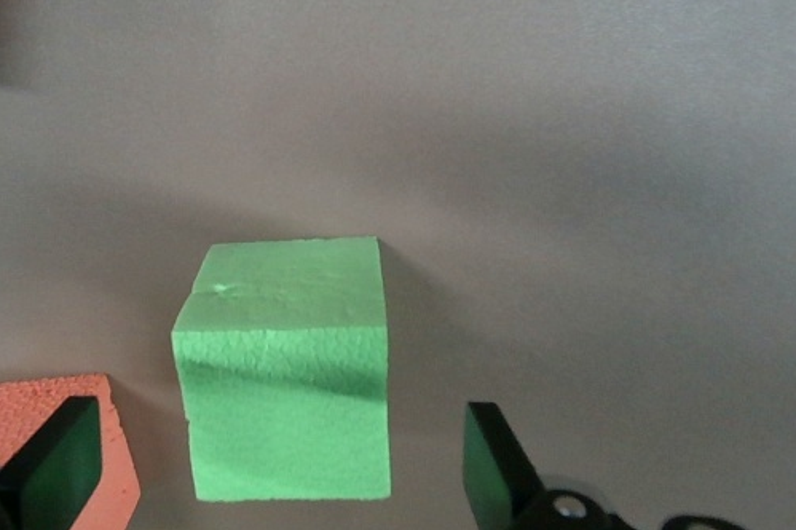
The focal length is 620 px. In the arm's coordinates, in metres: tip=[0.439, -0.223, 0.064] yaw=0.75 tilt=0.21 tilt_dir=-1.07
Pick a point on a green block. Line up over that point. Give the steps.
Green block: pixel (286, 367)
Where the gripper would land: (288, 404)
Gap right in the picture ≈ -0.001 m
Gap up in the picture ≈ 0.012 m
Picture right, in the arm's axes = (cos(yaw), sin(yaw)) = (cos(0.75), sin(0.75)) = (0.732, 0.682)
Picture up, in the arm's axes = (-sin(yaw), cos(yaw)) = (-0.682, 0.732)
Move = gap right × picture right + gap up × picture up = -0.001 × (0.732, 0.682) + 0.012 × (-0.682, 0.732) = (-0.009, 0.008) m
New position = tip + move = (0.439, -0.223) + (-0.009, 0.008) = (0.430, -0.215) m
Length of the move = √((-0.009)² + 0.008²) = 0.012 m
Already lined up (within 0.02 m)? 0.012 < 0.02, so yes
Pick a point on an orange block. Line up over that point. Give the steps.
Orange block: pixel (7, 415)
Where the gripper would land: (288, 404)
Gap right in the picture ≈ -0.111 m
Gap up in the picture ≈ -0.034 m
Picture right, in the arm's axes = (cos(yaw), sin(yaw)) = (cos(0.75), sin(0.75)) = (0.732, 0.682)
Picture up, in the arm's axes = (-sin(yaw), cos(yaw)) = (-0.682, 0.732)
Move = gap right × picture right + gap up × picture up = -0.111 × (0.732, 0.682) + (-0.034) × (-0.682, 0.732) = (-0.058, -0.101) m
New position = tip + move = (0.439, -0.223) + (-0.058, -0.101) = (0.381, -0.324) m
Length of the move = √((-0.058)² + (-0.101)²) = 0.116 m
Already lined up (within 0.02 m)? 0.116 ≥ 0.02, so no
